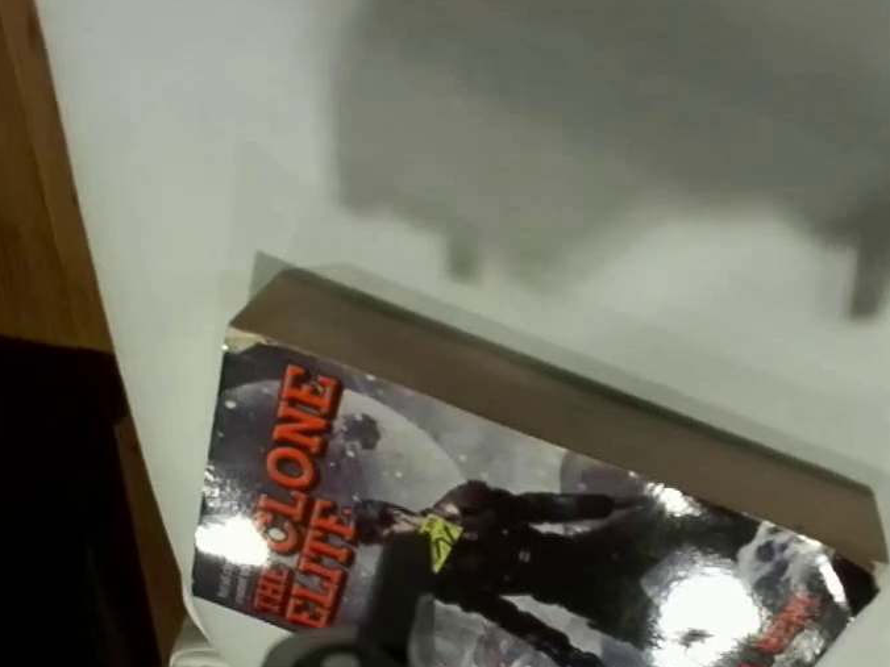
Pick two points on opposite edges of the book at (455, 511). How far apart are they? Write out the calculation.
Physical size ≈ 16.8 cm
Edge pixels: (215, 421), (825, 650)
Apparent size = √((825 - 215)² + (650 - 421)²) = 652 px
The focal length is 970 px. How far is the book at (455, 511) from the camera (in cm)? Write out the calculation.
Distance = focal length · physical size / apparent size = 970 · 16.8 / 652 = 25.0 cm
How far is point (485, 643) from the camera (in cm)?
27.3
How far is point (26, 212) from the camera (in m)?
0.883
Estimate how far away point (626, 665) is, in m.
0.267
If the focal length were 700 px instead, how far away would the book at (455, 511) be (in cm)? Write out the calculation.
Distance = focal length · physical size / apparent size = 700 · 16.8 / 652 = 18.0 cm
